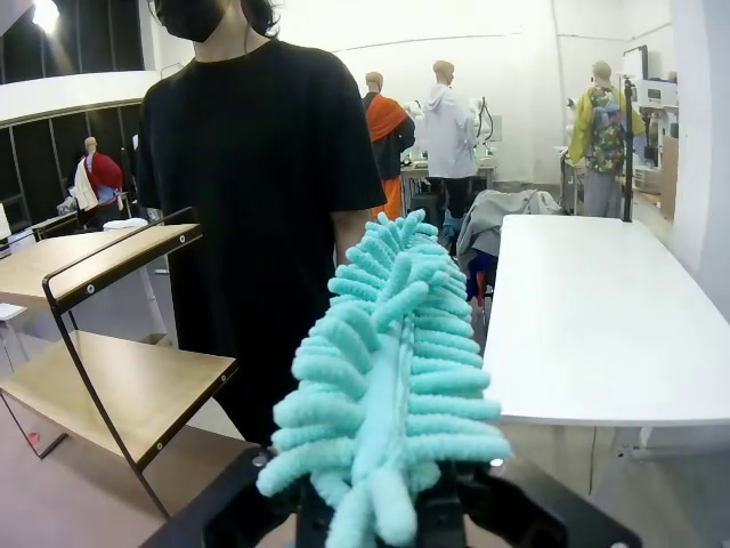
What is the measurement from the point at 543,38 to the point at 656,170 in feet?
12.976

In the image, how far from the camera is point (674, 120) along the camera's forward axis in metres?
1.492

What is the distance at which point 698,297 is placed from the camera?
78.8 centimetres

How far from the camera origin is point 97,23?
450.2cm

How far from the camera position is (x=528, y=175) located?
535.3 centimetres

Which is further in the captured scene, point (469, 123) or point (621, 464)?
point (469, 123)

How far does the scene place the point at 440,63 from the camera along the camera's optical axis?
2.588 metres

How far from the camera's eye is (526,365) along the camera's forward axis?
0.679 m

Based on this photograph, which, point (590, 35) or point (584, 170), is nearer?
point (584, 170)

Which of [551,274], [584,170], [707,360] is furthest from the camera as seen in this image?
[584,170]

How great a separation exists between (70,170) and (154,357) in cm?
647.4

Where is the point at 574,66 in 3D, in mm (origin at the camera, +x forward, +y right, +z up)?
(4676, 2928, 3045)

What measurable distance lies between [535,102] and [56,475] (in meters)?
5.966

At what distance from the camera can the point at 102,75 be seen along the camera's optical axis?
489.1 centimetres

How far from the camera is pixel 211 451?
0.568m

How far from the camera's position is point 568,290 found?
91.8 centimetres

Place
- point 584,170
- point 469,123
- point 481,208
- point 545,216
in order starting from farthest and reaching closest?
point 584,170 > point 469,123 > point 481,208 > point 545,216

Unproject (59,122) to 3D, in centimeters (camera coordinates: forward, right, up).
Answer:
(464.9, -463.9, 244.8)

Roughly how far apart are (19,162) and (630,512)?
723.1 cm

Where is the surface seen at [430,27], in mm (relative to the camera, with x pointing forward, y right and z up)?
(4612, 851, 3348)

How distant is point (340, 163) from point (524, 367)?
460mm

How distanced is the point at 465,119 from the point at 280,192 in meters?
2.465

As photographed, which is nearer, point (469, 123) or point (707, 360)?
point (707, 360)
